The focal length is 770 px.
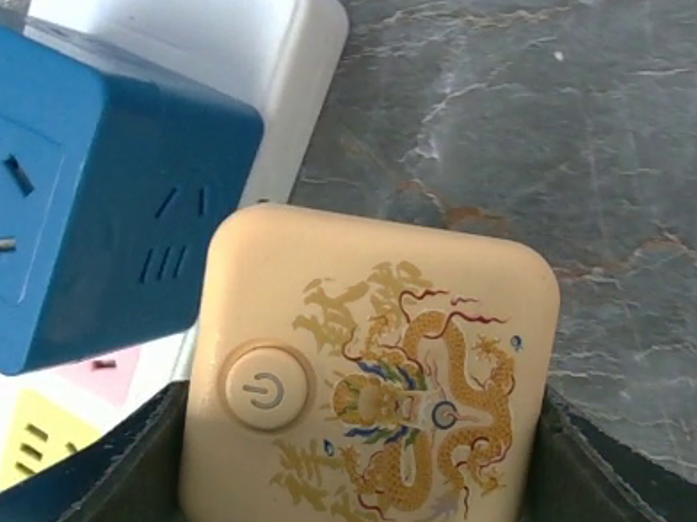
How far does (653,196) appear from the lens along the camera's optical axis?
7.15 inches

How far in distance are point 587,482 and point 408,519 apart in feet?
0.108

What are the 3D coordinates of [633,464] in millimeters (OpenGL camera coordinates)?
(38, -27, -98)

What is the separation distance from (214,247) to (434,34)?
0.105 meters

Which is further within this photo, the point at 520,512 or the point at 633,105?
the point at 633,105

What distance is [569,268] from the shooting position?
189 mm

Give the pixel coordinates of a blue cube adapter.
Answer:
(18, 174)

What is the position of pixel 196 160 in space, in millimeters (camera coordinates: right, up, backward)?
(-32, 21, -163)

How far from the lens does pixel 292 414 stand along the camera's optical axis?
0.117 m

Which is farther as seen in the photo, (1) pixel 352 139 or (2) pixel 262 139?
(1) pixel 352 139

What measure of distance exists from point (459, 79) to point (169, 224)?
3.31 inches

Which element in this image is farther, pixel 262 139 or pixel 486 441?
pixel 262 139

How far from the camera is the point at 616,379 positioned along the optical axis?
0.186m

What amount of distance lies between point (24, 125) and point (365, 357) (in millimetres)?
72

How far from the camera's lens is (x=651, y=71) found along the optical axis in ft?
0.593

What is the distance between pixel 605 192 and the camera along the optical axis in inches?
7.31

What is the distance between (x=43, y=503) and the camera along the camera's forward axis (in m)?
0.087

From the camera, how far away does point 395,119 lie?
20.4cm
